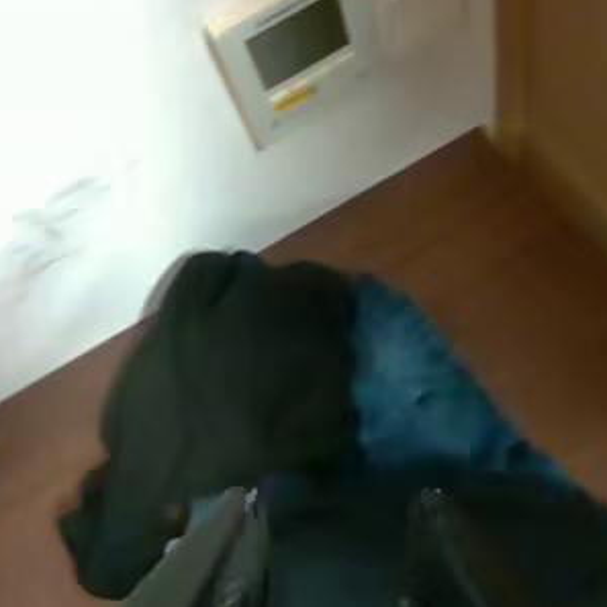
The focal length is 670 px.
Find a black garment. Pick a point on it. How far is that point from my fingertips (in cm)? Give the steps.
Where the fingertips would meet: pixel (332, 523), depth ≈ 9.5 cm
Black garment: pixel (227, 413), depth ≈ 49.6 cm
Forward = object depth - fingertip depth = 49.6 - 9.5 = 40.1 cm
Right of the fingertips ≈ -7.9 cm
Down from the fingertips ≈ 6.5 cm
Distance = sqrt(forward^2 + right^2 + down^2) = sqrt(40.1^2 + (-7.9)^2 + 6.5^2) = 41.4 cm
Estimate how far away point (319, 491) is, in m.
0.498
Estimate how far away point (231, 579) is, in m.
0.073
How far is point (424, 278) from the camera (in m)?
0.630
